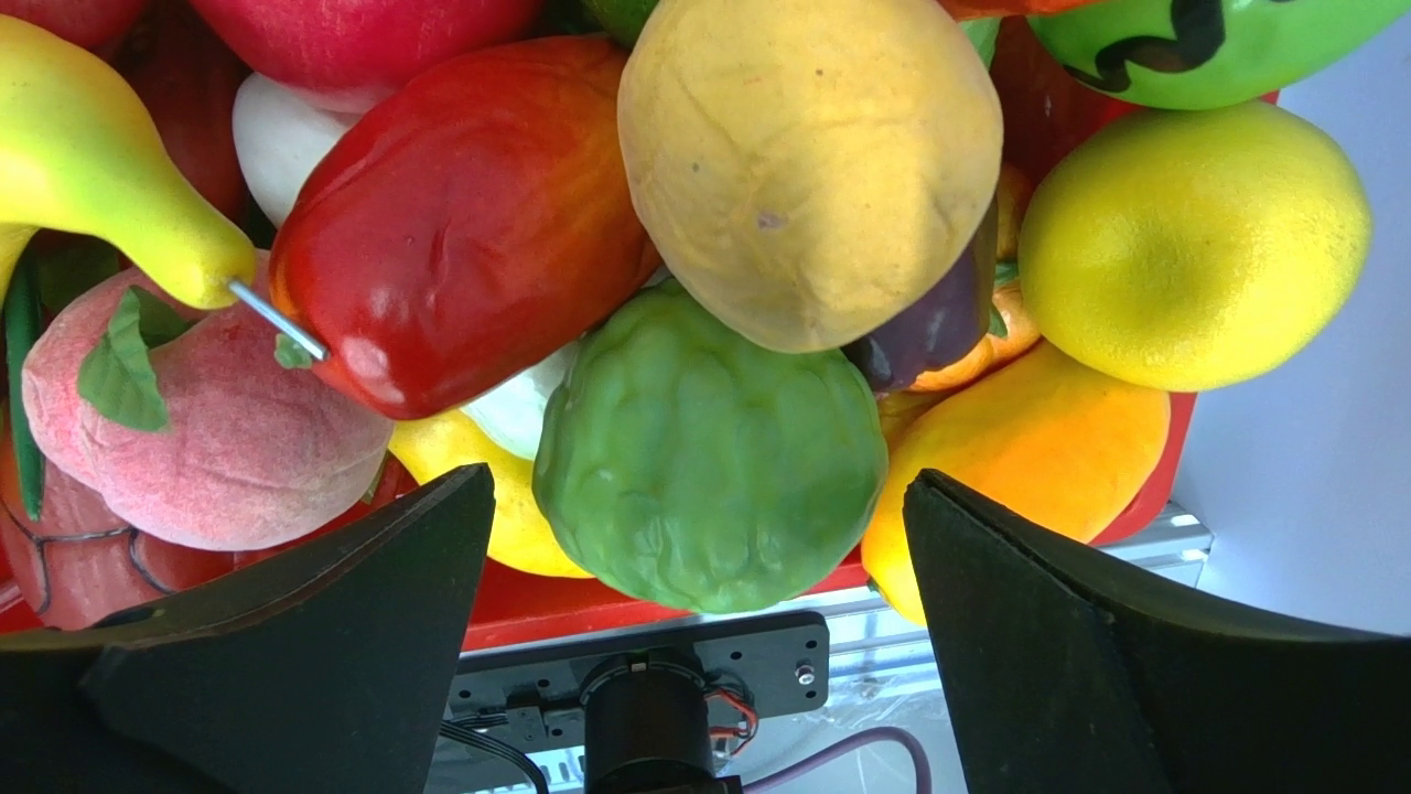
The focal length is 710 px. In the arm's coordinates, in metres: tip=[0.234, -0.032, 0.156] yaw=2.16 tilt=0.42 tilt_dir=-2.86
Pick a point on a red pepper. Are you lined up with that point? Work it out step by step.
Red pepper: at (464, 215)
Spot straight below the gripper: (693, 476)
Offset right in the image ~ -0.038 m
Offset up in the image ~ 0.056 m
Image right, in the arm's axes = (cos(yaw), sin(yaw)) = (cos(2.16), sin(2.16)) = (-0.556, 0.831)
Image up, in the arm's axes = (-sin(yaw), cos(yaw)) = (-0.831, -0.556)
Move = offset right * image right + offset up * image up = -0.038 * (-0.556, 0.831) + 0.056 * (-0.831, -0.556) = (-0.025, -0.063) m
New position = tip + move = (0.234, -0.032) + (-0.025, -0.063) = (0.209, -0.095) m
Distance to move = sqrt((-0.025)**2 + (-0.063)**2) = 0.068 m
Lined up (within 0.02 m)? 0.068 >= 0.02, so no
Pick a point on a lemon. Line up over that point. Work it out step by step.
Lemon: at (1193, 240)
Spot straight below the gripper: (693, 476)
Offset right in the image ~ 0.119 m
Offset up in the image ~ 0.040 m
Image right, in the arm's axes = (cos(yaw), sin(yaw)) = (cos(2.16), sin(2.16)) = (-0.556, 0.831)
Image up, in the arm's axes = (-sin(yaw), cos(yaw)) = (-0.831, -0.556)
Move = offset right * image right + offset up * image up = 0.119 * (-0.556, 0.831) + 0.040 * (-0.831, -0.556) = (-0.099, 0.077) m
New position = tip + move = (0.234, -0.032) + (-0.099, 0.077) = (0.135, 0.045) m
Distance to move = sqrt((-0.099)**2 + 0.077**2) = 0.125 m
Lined up to begin with (within 0.02 m)? 0.125 >= 0.02, so no
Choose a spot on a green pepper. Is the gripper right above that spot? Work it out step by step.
Green pepper: at (712, 447)
Spot straight below the gripper: (693, 476)
Offset right in the image ~ 0.002 m
Offset up in the image ~ 0.016 m
Image right, in the arm's axes = (cos(yaw), sin(yaw)) = (cos(2.16), sin(2.16)) = (-0.556, 0.831)
Image up, in the arm's axes = (-sin(yaw), cos(yaw)) = (-0.831, -0.556)
Move = offset right * image right + offset up * image up = 0.002 * (-0.556, 0.831) + 0.016 * (-0.831, -0.556) = (-0.014, -0.007) m
New position = tip + move = (0.234, -0.032) + (-0.014, -0.007) = (0.220, -0.039) m
Distance to move = sqrt((-0.014)**2 + (-0.007)**2) = 0.016 m
Lined up (within 0.02 m)? 0.016 < 0.02, so yes
